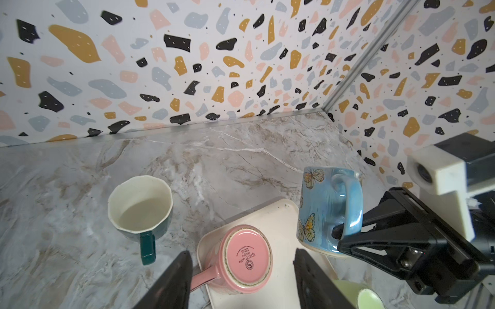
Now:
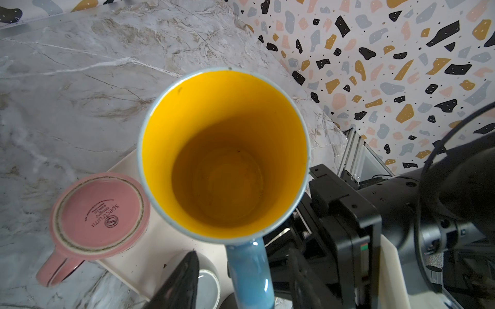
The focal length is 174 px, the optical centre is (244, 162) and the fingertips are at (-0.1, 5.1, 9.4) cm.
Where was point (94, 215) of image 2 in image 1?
[241, 254]
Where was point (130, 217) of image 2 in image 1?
[260, 267]
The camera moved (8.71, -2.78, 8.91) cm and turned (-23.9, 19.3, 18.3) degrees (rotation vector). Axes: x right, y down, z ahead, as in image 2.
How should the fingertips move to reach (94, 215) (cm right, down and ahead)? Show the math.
Same point in image 1: (241, 254)
Lens distortion: small
Corrected for the turn = (241, 254) rotated by (23.9, -19.3, -18.3) degrees = (200, 182)
Parallax in x = 200 − 94 = 106 px
Pixels from centre = 200 − 244 = -44 px
Depth = (focal length × move right − pixels from centre × move ahead) ÷ parallax = (174 × 8.71 − (-44) × 8.91) ÷ 106 = (1515.54 − (-392.04)) ÷ 106 = 1907.58 ÷ 106 = 18.0 cm
Right of the camera ≈ -15.6 cm
Down from the camera ≈ 5.1 cm
Offset = (right, down, depth) − fingertips = (-15.6, 5.1, 18.0) − (-0.1, 5.1, 9.4) = (-15.5, 0.0, 8.6) cm
Between the fingers? no
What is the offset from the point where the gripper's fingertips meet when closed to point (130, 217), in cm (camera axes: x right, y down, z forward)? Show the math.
Same point in image 1: (260, 267)
Lens distortion: small
Corrected for the turn = (260, 267) rotated by (23.9, -19.3, -18.3) degrees = (220, 185)
Parallax in x = 220 − 130 = 90 px
Pixels from centre = 220 − 244 = -24 px
Depth = (focal length × move right − pixels from centre × move ahead) ÷ parallax = (174 × 8.71 − (-24) × 8.91) ÷ 90 = (1515.54 − (-213.84)) ÷ 90 = 1729.38 ÷ 90 = 19.2 cm
Right of the camera ≈ -12.6 cm
Down from the camera ≈ 5.7 cm
Offset = (right, down, depth) − fingertips = (-12.6, 5.7, 19.2) − (-0.1, 5.1, 9.4) = (-12.5, 0.6, 9.8) cm
Between the fingers? no
